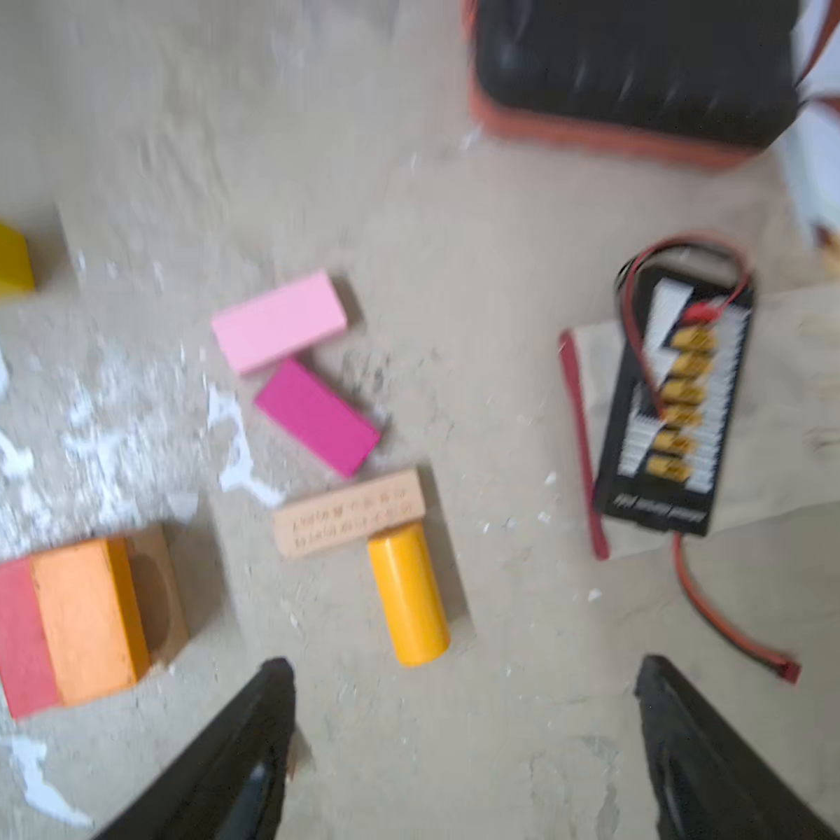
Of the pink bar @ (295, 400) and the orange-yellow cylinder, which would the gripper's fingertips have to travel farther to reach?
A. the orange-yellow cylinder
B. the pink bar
B
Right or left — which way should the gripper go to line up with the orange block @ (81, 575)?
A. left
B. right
A
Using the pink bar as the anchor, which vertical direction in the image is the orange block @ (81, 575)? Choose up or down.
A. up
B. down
B
